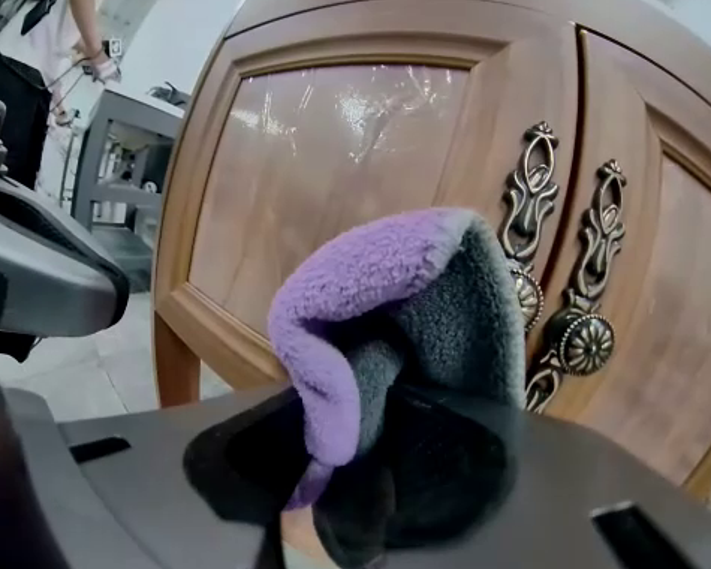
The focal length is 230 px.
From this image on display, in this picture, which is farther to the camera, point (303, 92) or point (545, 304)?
point (303, 92)

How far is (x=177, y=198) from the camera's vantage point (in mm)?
156

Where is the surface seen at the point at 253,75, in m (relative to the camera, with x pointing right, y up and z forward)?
(-0.077, 0.156, 0.122)

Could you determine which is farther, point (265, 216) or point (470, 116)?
point (265, 216)

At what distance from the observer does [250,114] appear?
12.7 centimetres

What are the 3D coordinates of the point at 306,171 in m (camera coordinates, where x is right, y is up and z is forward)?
(-0.027, 0.062, 0.115)

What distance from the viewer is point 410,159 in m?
0.093

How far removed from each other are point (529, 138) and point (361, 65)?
0.316 feet

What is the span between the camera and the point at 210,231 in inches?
5.91

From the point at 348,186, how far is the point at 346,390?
9.0 centimetres

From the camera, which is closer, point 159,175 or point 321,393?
point 321,393

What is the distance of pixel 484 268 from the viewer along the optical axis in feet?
0.195

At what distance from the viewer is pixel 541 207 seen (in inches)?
2.63

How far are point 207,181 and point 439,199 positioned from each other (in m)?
0.169

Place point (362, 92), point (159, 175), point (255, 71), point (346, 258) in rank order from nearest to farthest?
1. point (346, 258)
2. point (362, 92)
3. point (255, 71)
4. point (159, 175)

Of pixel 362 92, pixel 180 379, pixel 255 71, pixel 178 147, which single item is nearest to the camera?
pixel 362 92

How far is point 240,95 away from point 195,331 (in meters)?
0.191

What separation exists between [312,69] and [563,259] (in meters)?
0.168

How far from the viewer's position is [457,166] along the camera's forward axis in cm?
8.3

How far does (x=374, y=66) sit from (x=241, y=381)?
0.212m

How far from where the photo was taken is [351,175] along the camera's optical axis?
0.105 meters

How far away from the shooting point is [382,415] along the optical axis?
0.087m

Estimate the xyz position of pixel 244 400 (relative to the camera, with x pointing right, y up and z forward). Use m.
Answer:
(-0.038, -0.041, 0.071)
